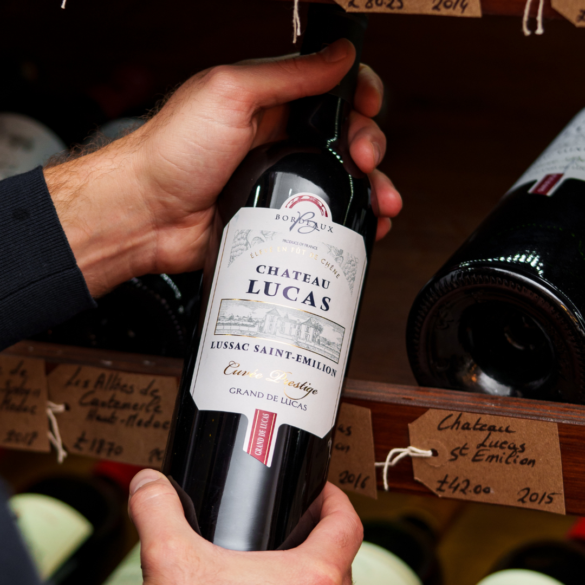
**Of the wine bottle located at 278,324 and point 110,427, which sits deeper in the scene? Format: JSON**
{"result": "point 110,427"}

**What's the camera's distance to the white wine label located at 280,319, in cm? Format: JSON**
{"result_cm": 41.6}

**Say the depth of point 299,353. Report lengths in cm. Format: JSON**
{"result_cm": 41.6}

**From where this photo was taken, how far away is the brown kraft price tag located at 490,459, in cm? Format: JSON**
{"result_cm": 46.3}

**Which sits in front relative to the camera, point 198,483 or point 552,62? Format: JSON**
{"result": "point 198,483"}

